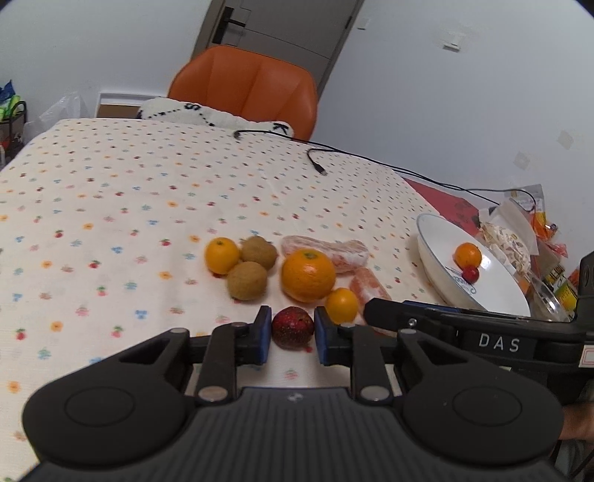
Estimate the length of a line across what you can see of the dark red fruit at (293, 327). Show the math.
Actual size ≈ 2.5 cm
Opposite edges: (293, 306), (293, 350)
Size in the image = 350 - 306 = 44 px
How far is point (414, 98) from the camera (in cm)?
105.0
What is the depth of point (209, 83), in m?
0.729
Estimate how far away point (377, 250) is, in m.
0.297
